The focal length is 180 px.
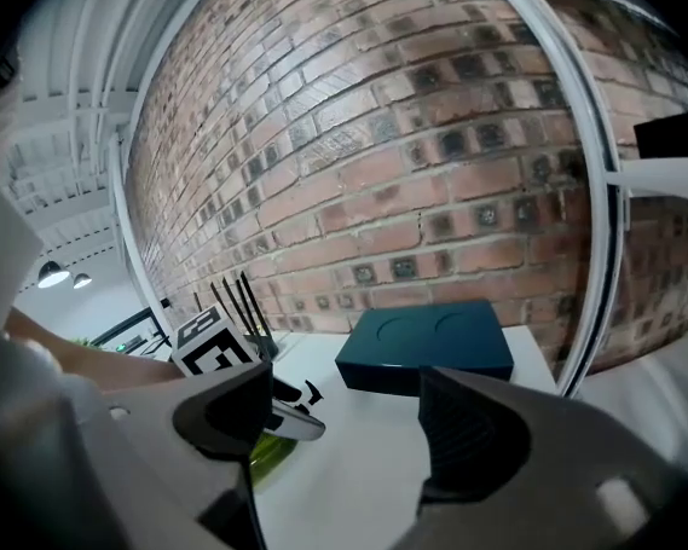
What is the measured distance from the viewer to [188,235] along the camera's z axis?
633 mm

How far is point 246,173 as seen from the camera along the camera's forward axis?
1.282 feet

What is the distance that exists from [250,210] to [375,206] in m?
0.32

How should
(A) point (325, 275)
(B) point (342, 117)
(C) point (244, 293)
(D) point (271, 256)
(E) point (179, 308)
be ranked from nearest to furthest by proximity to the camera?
(B) point (342, 117) → (A) point (325, 275) → (D) point (271, 256) → (C) point (244, 293) → (E) point (179, 308)

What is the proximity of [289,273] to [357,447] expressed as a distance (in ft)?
1.24

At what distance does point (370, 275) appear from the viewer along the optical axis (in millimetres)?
354

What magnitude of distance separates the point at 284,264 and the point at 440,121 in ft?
1.39

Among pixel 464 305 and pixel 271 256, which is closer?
pixel 464 305

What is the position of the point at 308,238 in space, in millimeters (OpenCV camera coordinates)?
(-75, -78, 385)

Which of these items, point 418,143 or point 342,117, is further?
point 342,117

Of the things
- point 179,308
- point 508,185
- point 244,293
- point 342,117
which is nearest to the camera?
point 508,185

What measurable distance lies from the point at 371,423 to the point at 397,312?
0.631 feet

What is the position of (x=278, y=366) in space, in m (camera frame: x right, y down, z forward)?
(-0.154, 0.215, 0.392)

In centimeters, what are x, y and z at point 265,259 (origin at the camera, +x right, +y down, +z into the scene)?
(-20.9, -4.2, 46.8)

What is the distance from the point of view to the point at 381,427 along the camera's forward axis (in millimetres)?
200

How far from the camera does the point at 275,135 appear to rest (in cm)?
32.4

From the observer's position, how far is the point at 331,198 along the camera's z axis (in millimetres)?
329

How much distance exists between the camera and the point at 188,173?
0.50 m

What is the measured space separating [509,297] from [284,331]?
1.875 ft

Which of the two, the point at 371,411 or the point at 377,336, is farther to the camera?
the point at 377,336

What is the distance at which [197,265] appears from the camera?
2.224 feet

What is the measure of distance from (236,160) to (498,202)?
566mm

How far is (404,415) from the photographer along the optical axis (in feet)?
0.68
